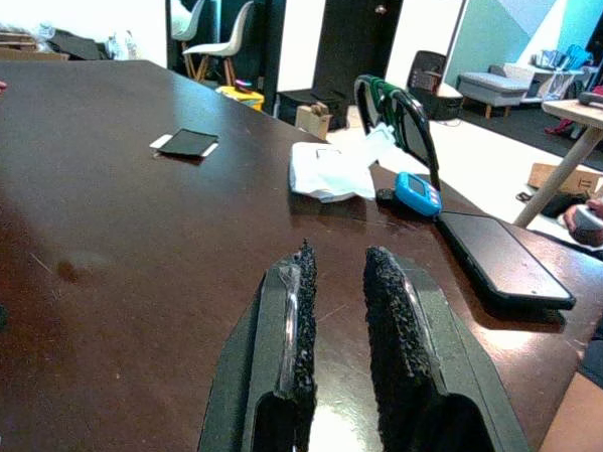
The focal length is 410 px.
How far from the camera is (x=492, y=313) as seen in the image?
0.340 m

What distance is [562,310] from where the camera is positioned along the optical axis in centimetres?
34.4

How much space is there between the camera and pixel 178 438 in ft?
0.690

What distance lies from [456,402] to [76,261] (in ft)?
1.083

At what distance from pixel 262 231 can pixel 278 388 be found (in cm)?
34.0

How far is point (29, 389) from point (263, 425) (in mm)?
218

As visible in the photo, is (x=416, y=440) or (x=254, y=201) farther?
(x=254, y=201)

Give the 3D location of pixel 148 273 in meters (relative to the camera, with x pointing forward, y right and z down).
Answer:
(0.324, -0.122, 0.037)

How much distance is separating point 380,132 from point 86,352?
1.331ft

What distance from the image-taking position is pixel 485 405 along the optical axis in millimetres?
65

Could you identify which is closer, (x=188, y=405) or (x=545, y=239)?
(x=188, y=405)

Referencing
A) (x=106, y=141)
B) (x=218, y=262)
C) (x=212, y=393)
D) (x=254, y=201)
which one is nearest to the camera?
(x=212, y=393)

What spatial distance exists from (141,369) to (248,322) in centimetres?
19.4

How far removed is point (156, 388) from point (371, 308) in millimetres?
183

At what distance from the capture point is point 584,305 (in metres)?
0.365

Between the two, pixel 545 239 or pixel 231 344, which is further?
pixel 545 239

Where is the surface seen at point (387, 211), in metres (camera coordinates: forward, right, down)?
(0.474, 0.099, -0.017)

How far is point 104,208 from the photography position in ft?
1.314

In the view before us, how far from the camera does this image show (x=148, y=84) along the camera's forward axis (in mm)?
847

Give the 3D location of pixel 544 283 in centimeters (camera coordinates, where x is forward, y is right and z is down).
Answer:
(35.7, 21.3, 5.0)

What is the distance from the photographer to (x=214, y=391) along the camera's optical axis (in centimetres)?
6.9

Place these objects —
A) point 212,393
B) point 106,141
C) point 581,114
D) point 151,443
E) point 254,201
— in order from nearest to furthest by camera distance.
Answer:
point 212,393 → point 151,443 → point 254,201 → point 106,141 → point 581,114

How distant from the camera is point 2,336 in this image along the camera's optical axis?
0.250 m
